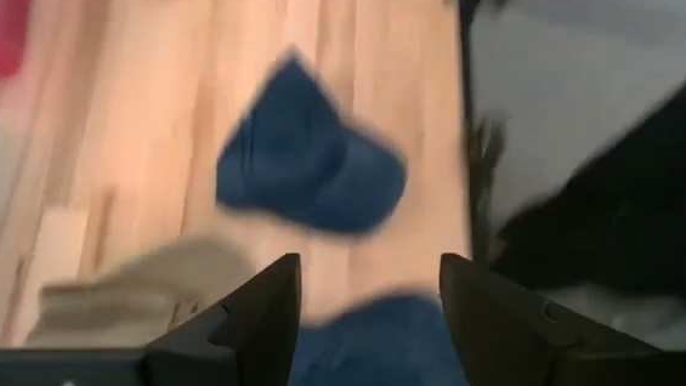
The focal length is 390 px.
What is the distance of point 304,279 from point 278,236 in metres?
0.057

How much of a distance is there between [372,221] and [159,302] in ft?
0.778

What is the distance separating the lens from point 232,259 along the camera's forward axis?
42.3 cm

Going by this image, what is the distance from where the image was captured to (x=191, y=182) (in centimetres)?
43.8

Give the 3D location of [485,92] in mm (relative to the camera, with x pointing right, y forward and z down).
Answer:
(203, 568, -143)

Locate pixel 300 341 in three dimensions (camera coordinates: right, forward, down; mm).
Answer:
(-40, 359, 138)

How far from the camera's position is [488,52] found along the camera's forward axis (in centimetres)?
59.3

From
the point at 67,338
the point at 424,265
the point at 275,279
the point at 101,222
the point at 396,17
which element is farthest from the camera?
the point at 396,17

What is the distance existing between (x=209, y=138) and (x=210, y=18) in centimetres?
16.6

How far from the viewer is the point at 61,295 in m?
0.359

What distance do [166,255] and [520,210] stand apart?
1.441 ft

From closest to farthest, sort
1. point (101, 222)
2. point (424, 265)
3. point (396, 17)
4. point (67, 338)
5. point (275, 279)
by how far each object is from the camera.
point (275, 279), point (67, 338), point (101, 222), point (424, 265), point (396, 17)

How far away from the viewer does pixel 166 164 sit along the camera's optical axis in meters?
0.434

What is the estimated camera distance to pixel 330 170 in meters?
0.424

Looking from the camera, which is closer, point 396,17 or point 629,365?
point 629,365

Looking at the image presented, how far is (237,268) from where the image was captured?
0.422m

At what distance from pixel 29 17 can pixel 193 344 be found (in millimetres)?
563

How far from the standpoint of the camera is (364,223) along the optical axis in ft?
1.479

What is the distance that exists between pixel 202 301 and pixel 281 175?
156 millimetres

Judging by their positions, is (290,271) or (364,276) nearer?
(290,271)

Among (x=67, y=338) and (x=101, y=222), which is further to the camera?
(x=101, y=222)

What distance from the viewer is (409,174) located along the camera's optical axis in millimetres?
502

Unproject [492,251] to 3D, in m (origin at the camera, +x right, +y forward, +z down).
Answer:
(0.190, 0.501, 0.076)
